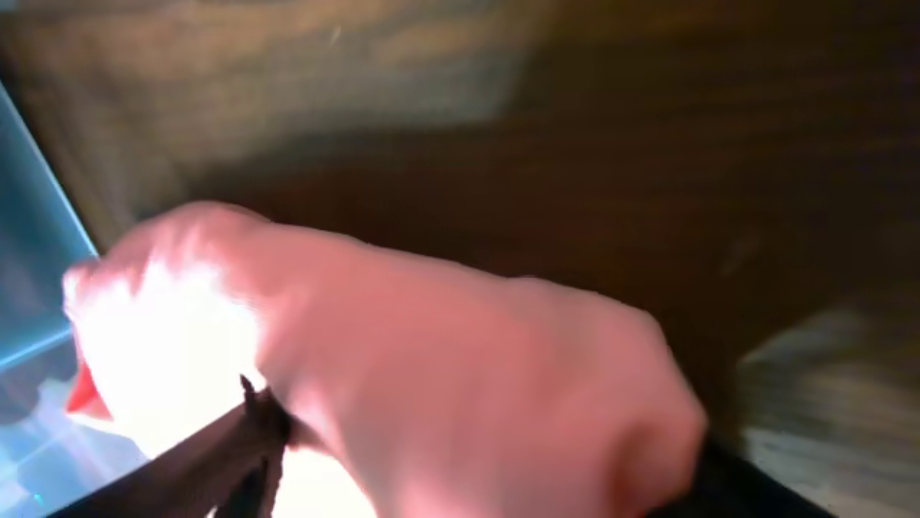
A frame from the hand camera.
What's the straight-line gap from fingertip to the pink garment at pixel (460, 376)? Reply in plain English.
I estimate 3.1 centimetres.
